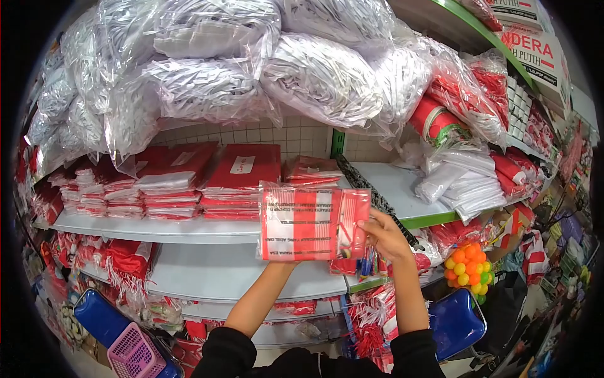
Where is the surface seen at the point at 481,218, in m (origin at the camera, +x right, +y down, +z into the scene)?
(0.957, 0.154, 0.751)

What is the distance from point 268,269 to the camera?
352 mm

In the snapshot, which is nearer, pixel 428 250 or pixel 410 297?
pixel 410 297

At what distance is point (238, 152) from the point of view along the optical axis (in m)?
0.557

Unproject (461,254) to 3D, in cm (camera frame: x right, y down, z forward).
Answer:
(69.6, 29.1, 64.9)

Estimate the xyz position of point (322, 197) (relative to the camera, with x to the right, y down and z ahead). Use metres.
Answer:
(0.023, 0.014, 0.354)

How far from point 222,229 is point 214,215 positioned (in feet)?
0.143

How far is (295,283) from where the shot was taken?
68.8 cm

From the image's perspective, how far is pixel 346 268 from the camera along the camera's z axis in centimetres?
69.0

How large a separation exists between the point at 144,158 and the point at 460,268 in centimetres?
138.7

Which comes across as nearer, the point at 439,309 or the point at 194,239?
the point at 194,239

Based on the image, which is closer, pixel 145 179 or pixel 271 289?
pixel 271 289

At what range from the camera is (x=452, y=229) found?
0.739 m

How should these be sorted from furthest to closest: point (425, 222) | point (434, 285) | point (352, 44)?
1. point (434, 285)
2. point (425, 222)
3. point (352, 44)

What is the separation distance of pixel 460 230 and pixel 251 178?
0.959m

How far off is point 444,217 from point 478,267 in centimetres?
40.5

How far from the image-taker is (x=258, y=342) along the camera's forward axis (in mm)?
966

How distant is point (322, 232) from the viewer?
357mm

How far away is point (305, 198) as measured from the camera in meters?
0.348

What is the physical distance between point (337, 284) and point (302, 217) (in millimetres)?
473

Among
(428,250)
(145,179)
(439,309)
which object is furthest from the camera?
(439,309)

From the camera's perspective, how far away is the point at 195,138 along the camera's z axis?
62.7 centimetres

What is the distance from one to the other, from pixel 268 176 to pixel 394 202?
380 millimetres
